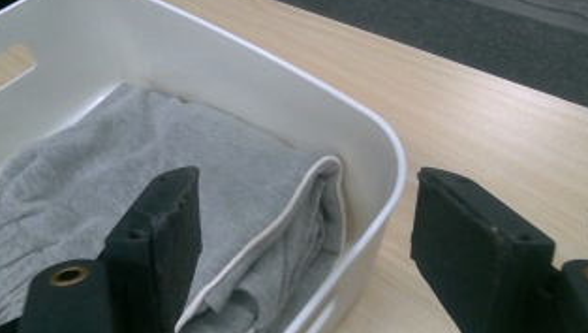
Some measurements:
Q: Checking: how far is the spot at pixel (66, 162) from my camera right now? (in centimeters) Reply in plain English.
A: The depth of the spot at pixel (66, 162) is 24.4 centimeters.
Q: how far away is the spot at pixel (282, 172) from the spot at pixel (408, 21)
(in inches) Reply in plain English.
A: The distance from the spot at pixel (408, 21) to the spot at pixel (282, 172) is 53.5 inches.
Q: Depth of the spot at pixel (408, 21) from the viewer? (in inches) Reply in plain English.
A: The z-distance from the camera to the spot at pixel (408, 21) is 55.2 inches.
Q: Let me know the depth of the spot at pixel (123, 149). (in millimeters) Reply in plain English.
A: From where the picture was taken, the spot at pixel (123, 149) is about 266 millimeters away.
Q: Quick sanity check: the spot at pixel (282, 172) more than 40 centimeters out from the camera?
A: No
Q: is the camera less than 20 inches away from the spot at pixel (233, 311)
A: Yes
